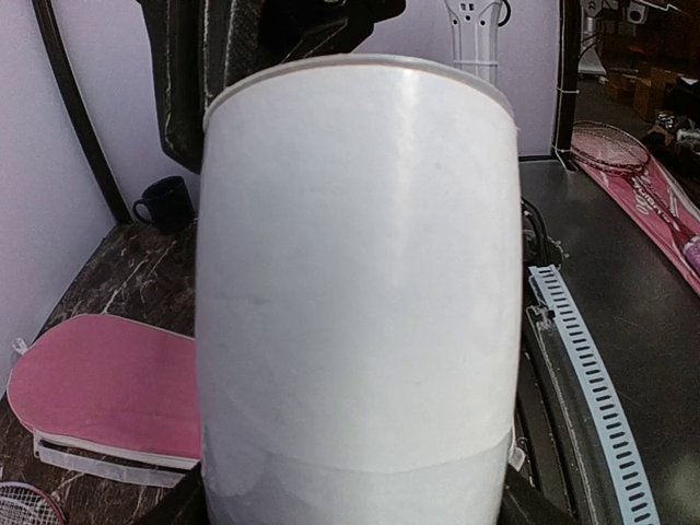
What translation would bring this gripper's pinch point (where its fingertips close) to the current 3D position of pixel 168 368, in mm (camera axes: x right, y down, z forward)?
(-215, 75, 328)

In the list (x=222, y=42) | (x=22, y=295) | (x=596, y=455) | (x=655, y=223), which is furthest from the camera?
(x=22, y=295)

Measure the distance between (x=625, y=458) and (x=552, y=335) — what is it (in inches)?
6.42

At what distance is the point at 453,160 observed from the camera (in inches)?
1.89

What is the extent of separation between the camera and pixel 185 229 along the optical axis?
68.5 centimetres

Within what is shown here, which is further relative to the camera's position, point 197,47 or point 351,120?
point 197,47

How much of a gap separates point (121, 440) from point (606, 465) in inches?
18.92

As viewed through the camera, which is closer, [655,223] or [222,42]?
[222,42]

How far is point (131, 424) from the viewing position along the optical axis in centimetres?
34.6

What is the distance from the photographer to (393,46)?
0.590m

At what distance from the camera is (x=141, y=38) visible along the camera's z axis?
582 mm

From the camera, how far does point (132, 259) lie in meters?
0.634

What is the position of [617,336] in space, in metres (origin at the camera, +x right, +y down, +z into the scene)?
(0.321, 0.084, 0.348)

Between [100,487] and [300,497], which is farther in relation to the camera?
[100,487]

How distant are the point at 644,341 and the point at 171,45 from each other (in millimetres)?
494

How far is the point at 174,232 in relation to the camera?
0.683m

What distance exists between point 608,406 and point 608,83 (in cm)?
373.0

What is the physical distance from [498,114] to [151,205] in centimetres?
71.6

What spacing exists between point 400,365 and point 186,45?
0.089 m

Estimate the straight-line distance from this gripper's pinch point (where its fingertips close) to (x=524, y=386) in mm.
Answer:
313

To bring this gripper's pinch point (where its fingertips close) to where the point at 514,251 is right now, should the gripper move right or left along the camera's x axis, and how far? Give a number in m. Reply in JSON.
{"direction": "right", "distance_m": 0.026}

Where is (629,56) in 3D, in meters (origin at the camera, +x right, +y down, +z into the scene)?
(2.792, -2.007, 2.483)

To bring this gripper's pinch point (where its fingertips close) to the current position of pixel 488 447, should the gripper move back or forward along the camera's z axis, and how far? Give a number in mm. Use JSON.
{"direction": "back", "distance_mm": 40}

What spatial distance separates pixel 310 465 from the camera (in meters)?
0.045

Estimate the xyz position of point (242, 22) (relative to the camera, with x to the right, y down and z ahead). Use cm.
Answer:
(-2.2, -5.4, 7.0)

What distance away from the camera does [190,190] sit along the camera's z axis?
78.8 cm

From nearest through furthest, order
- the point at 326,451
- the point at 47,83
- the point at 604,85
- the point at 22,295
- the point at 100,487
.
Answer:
the point at 326,451
the point at 100,487
the point at 22,295
the point at 47,83
the point at 604,85
